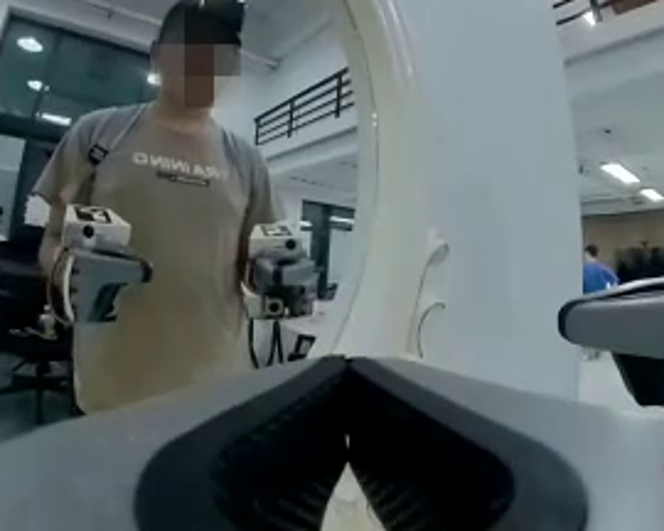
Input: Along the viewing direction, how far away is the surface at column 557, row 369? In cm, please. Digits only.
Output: 71.6
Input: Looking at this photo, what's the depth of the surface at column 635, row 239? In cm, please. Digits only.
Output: 498.6
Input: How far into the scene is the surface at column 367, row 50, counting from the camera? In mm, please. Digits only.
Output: 345
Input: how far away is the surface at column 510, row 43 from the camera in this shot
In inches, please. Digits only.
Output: 22.7
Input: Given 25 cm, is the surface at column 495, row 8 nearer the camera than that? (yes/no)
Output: no
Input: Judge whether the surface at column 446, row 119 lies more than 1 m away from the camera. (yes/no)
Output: no
